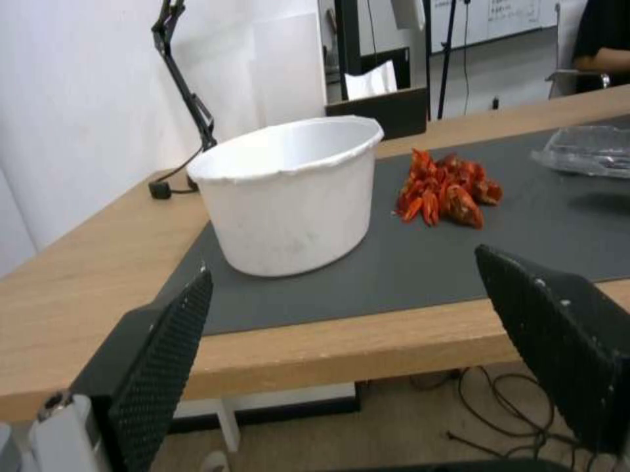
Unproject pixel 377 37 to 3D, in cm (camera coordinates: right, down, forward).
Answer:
(52.1, -124.4, 257.9)

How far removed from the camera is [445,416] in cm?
109.6

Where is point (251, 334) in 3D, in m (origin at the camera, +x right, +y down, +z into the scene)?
(-0.053, 0.060, 0.274)

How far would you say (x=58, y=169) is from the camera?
884mm

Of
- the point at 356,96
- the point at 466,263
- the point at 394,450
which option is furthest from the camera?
the point at 394,450

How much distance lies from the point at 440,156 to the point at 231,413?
1006 millimetres

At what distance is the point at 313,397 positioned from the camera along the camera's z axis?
1.21m

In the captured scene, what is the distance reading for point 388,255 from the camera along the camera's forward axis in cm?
33.7

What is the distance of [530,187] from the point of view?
411 mm

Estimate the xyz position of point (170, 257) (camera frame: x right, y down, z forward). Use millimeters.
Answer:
(-192, 16, 431)

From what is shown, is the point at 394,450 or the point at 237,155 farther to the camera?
the point at 394,450

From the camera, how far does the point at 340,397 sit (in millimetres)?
1178

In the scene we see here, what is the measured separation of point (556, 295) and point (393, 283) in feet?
0.70

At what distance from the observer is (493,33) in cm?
235.4

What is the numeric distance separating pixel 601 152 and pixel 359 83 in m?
0.48

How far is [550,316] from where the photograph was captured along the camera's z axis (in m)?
0.08

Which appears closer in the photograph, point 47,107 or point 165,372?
point 165,372

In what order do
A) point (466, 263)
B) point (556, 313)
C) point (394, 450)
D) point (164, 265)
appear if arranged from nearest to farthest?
point (556, 313), point (466, 263), point (164, 265), point (394, 450)

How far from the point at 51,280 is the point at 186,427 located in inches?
38.25

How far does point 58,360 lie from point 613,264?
19.57 inches

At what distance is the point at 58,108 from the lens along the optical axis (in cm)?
83.0

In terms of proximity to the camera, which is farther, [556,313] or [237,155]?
[237,155]

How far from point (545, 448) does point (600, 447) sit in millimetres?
1181
